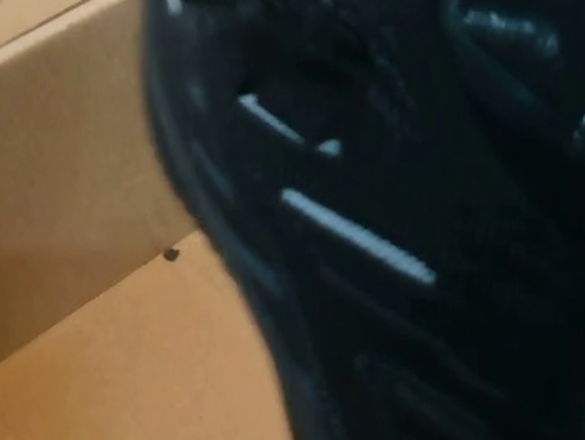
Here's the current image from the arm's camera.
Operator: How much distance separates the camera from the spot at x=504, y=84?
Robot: 4.8 in
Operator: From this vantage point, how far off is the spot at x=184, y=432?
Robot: 15.4 in
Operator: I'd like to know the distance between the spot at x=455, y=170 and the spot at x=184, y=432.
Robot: 11.5 in
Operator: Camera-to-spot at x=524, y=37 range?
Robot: 4.7 in
